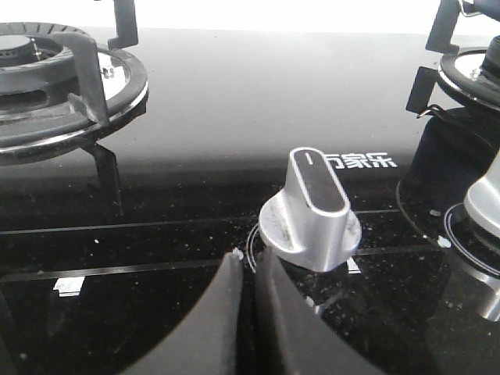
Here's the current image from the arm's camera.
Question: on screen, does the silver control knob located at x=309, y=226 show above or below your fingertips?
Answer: above

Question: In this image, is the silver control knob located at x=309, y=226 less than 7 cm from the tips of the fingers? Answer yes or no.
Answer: yes

